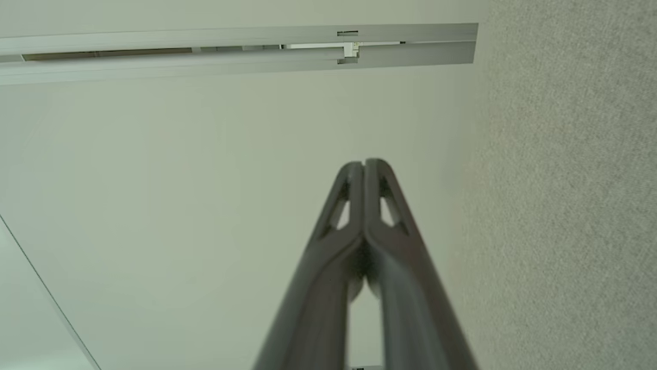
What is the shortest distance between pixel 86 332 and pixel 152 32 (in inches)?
37.07

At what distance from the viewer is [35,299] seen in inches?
45.85

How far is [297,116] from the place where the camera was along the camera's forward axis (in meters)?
0.807

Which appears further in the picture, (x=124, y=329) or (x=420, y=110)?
(x=124, y=329)

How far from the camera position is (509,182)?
31.3 centimetres

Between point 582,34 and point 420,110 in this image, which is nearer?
point 582,34

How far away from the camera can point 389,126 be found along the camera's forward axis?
2.679 feet

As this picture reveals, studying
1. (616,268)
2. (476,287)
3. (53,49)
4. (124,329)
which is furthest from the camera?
(124,329)

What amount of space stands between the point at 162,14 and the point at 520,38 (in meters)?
0.598

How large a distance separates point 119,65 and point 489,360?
2.355 ft

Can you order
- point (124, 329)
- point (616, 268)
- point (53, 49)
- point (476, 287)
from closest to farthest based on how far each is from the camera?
1. point (616, 268)
2. point (476, 287)
3. point (53, 49)
4. point (124, 329)

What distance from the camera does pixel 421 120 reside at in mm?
808

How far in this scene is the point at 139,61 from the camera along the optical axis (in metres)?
0.735

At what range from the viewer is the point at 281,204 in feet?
3.100

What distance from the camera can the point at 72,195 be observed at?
3.075ft

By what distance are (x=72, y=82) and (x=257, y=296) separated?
26.10 inches

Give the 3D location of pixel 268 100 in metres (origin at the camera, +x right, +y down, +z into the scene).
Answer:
(-0.111, -0.158, 0.786)

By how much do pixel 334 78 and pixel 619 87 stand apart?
0.605 metres

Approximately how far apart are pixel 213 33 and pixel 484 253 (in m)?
0.556

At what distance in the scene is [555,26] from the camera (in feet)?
0.757

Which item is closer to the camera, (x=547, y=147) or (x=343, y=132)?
(x=547, y=147)

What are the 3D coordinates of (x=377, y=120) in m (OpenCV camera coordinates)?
(0.095, -0.125, 0.809)

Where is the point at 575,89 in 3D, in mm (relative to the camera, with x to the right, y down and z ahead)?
(133, -51, 216)
